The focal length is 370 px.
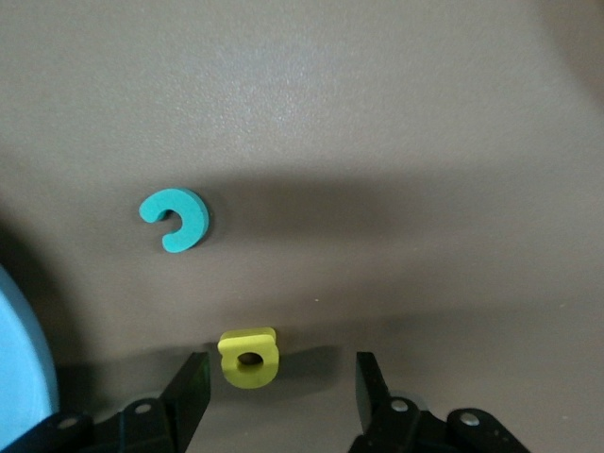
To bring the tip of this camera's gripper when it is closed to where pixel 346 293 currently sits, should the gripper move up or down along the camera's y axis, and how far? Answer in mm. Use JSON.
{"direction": "up", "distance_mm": 35}

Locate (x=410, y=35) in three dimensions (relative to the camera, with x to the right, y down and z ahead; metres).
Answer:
(0.040, -0.074, 0.138)

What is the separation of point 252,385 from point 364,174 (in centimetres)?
10.2

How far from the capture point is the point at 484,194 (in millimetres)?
152

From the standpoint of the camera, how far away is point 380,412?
11.0 cm

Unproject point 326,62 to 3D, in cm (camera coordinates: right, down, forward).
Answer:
(0.8, -6.4, 13.8)

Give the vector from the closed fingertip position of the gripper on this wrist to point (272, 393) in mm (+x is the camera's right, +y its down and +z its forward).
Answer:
(-5, 12, 1)

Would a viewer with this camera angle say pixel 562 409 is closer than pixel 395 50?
No

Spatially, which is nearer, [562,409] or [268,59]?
[268,59]

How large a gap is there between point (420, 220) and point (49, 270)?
0.15 m

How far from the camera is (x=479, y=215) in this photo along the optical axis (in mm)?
154

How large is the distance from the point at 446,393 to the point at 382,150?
4.58 inches

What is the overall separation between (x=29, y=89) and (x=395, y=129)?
0.14 m

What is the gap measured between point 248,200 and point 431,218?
3.00 inches

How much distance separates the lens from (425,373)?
0.549 feet

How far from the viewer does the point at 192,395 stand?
13.6cm

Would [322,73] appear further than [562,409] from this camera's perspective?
No

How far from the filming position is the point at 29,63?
0.13m

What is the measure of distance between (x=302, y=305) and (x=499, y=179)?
98 millimetres

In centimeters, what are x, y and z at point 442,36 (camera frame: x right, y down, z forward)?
(5.2, -7.4, 13.8)

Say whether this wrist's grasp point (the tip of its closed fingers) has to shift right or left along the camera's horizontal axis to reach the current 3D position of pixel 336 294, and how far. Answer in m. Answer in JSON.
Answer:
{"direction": "right", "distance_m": 0.024}

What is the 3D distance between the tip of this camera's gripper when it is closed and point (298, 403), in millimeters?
19

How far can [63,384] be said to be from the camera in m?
0.16

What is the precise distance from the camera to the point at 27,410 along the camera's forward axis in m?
0.14

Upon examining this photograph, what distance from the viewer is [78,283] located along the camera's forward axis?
149 millimetres
